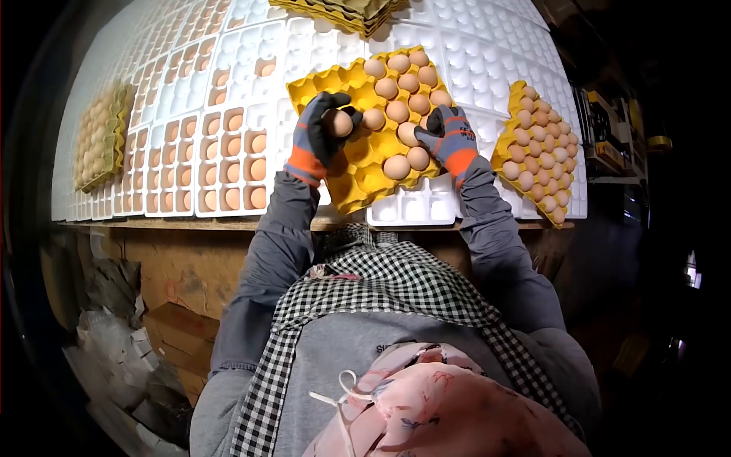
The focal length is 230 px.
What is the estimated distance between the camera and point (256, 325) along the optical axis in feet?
0.72

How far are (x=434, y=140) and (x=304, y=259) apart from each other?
273mm

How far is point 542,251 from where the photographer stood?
1.34 metres

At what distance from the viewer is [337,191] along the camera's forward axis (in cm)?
42.5

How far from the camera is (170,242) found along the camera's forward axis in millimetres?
1208

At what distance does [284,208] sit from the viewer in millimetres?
292

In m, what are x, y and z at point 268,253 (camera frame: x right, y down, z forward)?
(-0.110, 0.042, 0.281)

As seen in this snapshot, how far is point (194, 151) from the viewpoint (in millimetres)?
412

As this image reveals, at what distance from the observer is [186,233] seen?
1.21m

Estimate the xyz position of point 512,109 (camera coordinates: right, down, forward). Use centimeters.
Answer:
(38.5, -27.3, 42.6)

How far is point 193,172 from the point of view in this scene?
0.42 metres

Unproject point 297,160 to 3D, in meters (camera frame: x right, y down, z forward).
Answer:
(-0.075, -0.078, 0.291)

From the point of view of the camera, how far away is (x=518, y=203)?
458 mm

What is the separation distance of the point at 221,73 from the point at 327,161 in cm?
41.2

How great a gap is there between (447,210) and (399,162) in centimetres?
17.7

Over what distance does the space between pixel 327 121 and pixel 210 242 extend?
1281 millimetres

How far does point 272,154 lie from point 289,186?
0.18m

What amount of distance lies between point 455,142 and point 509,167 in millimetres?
195
